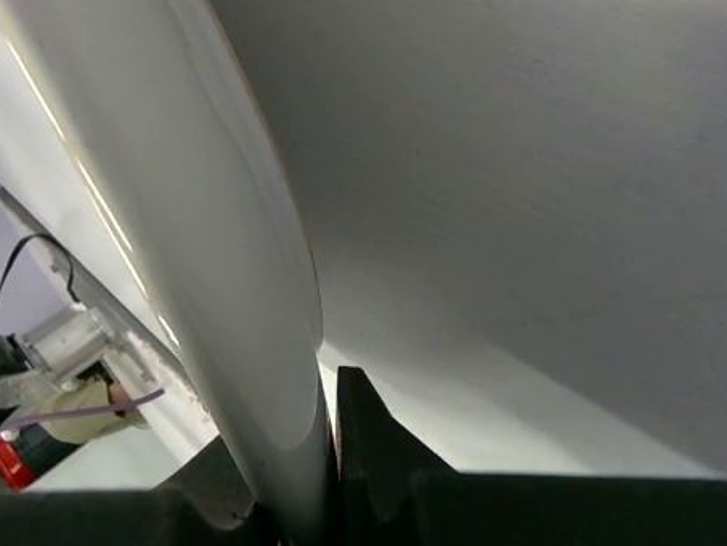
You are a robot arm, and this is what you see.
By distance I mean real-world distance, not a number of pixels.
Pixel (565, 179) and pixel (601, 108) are 0.014 m apart.
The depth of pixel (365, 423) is 0.104 m.
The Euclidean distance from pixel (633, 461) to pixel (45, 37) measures 0.126 m.
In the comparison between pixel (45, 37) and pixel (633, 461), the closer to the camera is pixel (45, 37).
